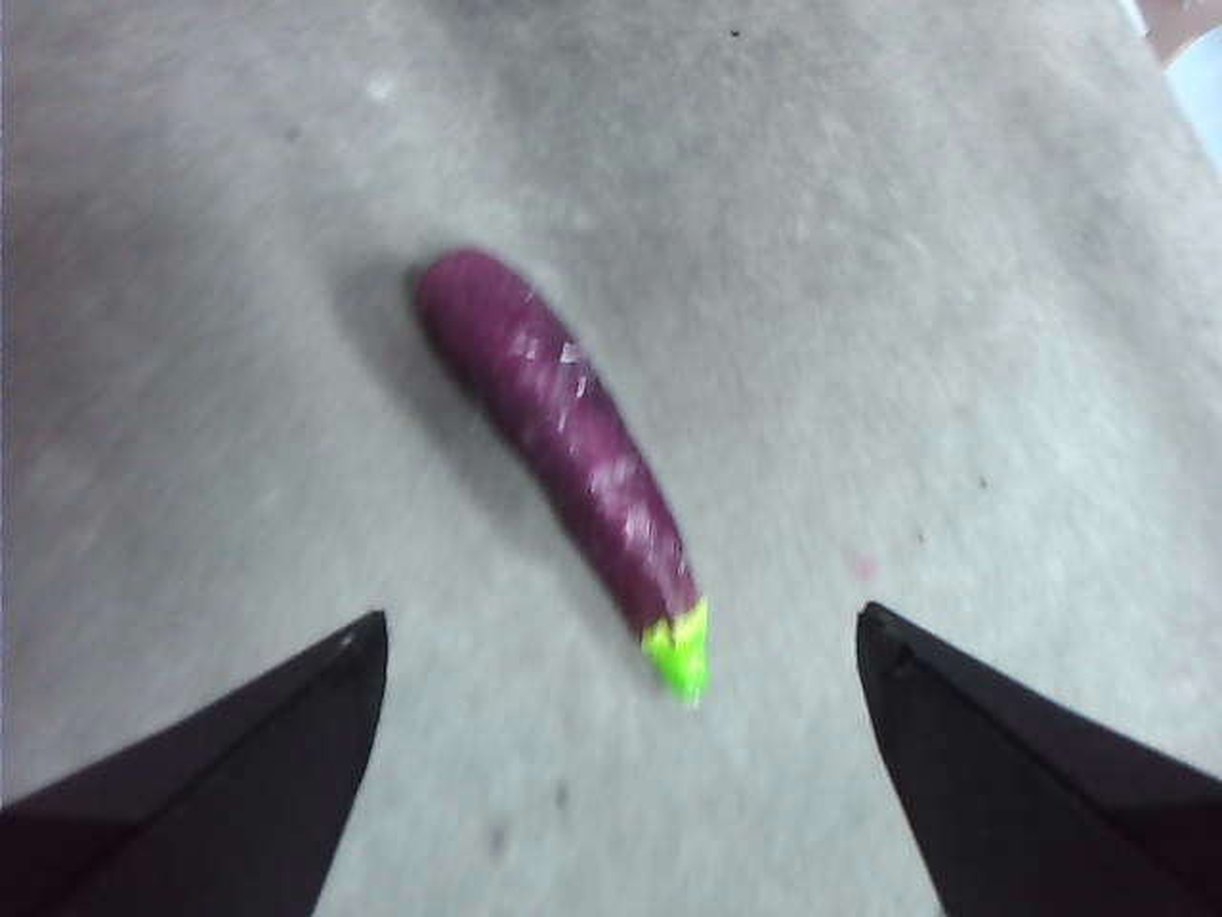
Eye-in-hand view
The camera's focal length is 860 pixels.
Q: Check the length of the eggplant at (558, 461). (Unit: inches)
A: about 6 inches
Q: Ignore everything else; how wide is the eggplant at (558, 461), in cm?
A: about 4 centimeters
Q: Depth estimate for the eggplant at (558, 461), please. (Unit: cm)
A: about 28 centimeters
